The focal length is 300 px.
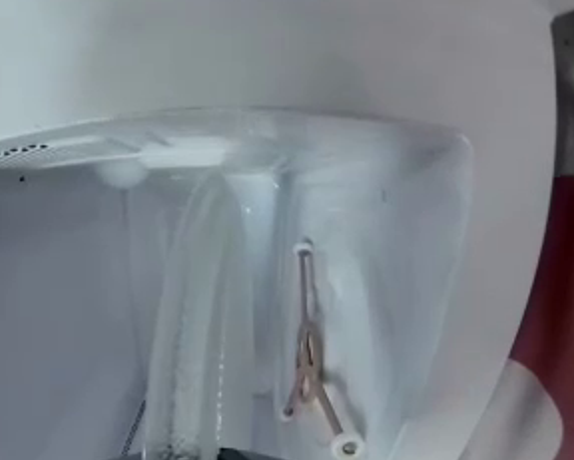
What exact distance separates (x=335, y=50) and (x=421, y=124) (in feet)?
0.079

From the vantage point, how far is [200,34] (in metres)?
0.058

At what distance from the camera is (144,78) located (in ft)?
0.189

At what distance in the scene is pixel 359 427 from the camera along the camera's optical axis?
0.128 metres

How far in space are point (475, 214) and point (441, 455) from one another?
0.290 ft

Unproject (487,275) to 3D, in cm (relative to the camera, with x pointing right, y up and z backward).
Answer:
(5.6, -1.0, -8.0)

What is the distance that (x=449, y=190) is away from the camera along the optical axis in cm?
8.1

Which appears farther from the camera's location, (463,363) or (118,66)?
(463,363)

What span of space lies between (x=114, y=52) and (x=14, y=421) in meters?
0.167

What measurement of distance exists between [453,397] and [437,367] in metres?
0.017

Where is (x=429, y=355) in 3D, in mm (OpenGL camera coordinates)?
(43, -34, -83)

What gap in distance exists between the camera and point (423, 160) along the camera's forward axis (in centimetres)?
9.2

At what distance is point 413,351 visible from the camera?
0.093 m

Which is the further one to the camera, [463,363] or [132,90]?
[463,363]

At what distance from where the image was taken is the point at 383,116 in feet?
0.223

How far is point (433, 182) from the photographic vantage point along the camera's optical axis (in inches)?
3.46
